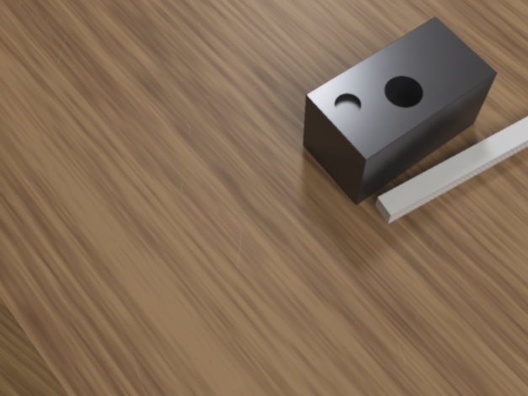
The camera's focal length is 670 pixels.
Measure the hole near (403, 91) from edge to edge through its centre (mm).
21 mm
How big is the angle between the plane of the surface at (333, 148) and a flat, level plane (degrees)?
90°
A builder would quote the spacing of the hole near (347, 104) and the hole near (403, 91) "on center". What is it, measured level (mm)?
31 mm
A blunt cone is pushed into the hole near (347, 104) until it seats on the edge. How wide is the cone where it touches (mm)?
14 mm
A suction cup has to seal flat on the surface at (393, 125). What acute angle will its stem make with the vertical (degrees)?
0°
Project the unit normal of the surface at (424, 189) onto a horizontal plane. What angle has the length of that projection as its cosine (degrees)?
90°
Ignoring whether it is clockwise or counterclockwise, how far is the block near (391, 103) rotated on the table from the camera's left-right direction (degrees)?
36°
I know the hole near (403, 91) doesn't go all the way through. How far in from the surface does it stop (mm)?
20 mm
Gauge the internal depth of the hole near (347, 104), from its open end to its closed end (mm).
4 mm
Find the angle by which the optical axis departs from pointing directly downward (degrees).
27°
